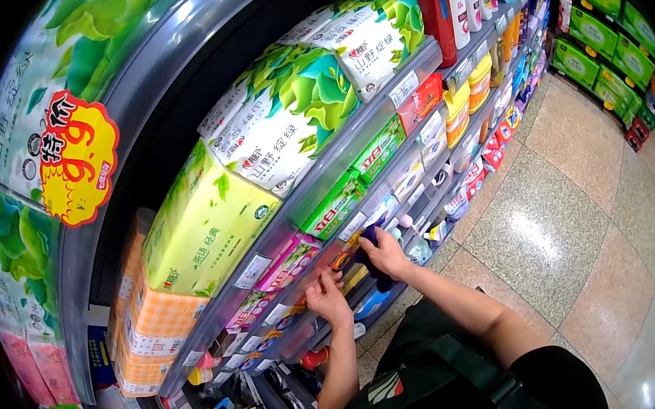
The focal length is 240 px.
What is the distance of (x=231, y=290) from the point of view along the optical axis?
30.3cm

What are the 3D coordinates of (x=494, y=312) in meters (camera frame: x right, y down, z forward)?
(0.256, 0.163, 0.274)

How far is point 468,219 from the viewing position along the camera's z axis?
1212 millimetres

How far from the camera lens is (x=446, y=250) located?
122.7 centimetres

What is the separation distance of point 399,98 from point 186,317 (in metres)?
0.415

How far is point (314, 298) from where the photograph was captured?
430mm

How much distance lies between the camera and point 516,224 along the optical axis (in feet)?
3.548

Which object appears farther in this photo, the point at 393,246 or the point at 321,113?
the point at 393,246

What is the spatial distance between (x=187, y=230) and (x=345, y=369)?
13.86 inches

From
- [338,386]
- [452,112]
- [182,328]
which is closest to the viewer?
[182,328]

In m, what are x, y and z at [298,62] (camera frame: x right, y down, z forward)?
(-0.031, -0.145, 0.213)

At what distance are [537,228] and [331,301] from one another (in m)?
1.362

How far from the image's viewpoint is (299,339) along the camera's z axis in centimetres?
68.7

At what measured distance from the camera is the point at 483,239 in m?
1.153

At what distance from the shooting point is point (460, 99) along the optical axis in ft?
1.607

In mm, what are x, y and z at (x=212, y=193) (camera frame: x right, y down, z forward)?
(-108, -12, 207)

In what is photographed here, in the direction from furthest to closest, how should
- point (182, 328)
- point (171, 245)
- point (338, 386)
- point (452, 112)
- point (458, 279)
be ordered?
point (458, 279) → point (452, 112) → point (338, 386) → point (182, 328) → point (171, 245)

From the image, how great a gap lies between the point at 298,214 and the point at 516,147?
1.615 meters

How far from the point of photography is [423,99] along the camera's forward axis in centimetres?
35.7

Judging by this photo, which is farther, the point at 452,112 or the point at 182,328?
the point at 452,112

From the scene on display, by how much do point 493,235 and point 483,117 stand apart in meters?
0.780

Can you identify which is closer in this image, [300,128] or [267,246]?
[300,128]

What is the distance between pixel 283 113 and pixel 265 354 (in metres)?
0.657
